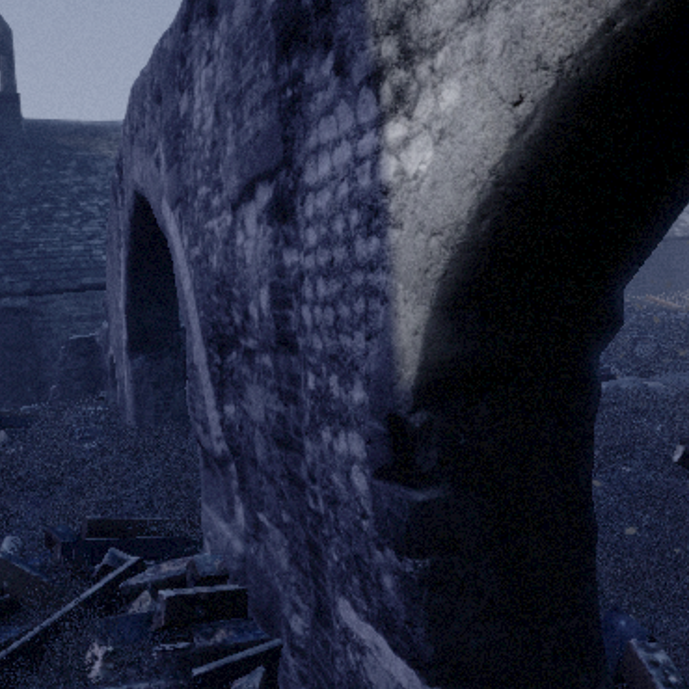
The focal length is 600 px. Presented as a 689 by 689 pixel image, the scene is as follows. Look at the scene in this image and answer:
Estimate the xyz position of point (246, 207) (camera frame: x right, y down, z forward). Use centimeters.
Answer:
(-55, -78, 322)

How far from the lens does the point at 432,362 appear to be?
6.39 ft

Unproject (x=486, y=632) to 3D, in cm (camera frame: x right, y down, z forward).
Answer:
(45, 93, 222)

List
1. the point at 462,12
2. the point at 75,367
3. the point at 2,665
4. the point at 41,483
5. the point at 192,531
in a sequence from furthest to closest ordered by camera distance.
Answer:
the point at 75,367, the point at 41,483, the point at 192,531, the point at 2,665, the point at 462,12

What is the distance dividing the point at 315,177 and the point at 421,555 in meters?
1.45

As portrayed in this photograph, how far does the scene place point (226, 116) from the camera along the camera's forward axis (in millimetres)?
3298

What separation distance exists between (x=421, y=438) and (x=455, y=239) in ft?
2.39

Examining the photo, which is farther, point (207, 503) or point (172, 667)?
point (207, 503)

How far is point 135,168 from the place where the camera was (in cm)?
643

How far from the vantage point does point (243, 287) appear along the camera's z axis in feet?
11.4

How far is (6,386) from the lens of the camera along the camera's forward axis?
1379 cm

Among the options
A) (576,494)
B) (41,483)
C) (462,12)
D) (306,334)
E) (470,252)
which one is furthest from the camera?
(41,483)

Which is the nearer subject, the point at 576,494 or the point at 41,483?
the point at 576,494

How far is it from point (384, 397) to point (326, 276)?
22.8 inches

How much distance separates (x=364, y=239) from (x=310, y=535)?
5.23 feet

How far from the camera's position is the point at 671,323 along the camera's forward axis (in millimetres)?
17088

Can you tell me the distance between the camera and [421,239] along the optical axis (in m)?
1.80

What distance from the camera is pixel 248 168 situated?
121 inches

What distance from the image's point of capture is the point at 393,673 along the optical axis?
2.41 metres

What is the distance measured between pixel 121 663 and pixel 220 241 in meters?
2.57

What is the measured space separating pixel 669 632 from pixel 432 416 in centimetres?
254

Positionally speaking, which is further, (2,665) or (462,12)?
(2,665)

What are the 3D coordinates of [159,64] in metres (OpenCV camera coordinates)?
(-1.62, -2.46, 4.78)
